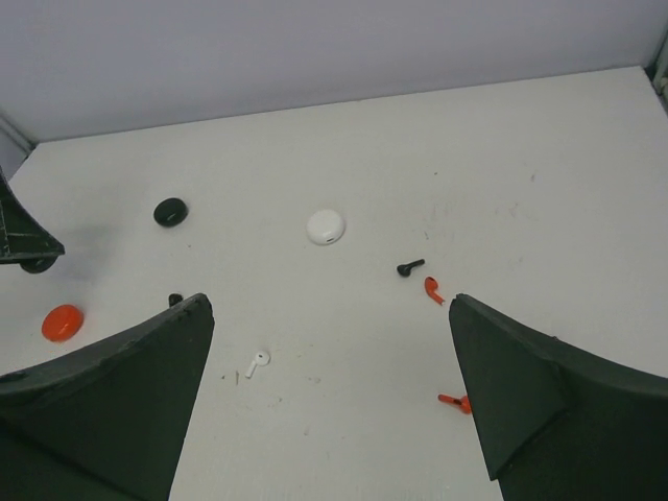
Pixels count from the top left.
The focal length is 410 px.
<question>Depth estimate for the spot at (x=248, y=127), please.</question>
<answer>69.4 centimetres.</answer>
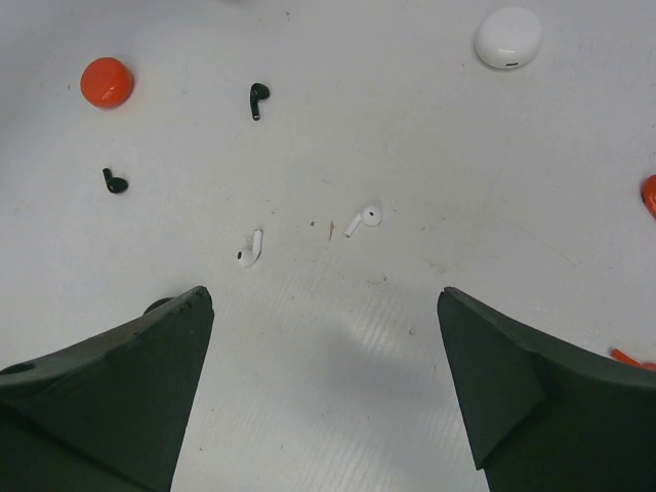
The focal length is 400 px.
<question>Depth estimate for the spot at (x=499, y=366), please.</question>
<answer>9.9 centimetres.</answer>
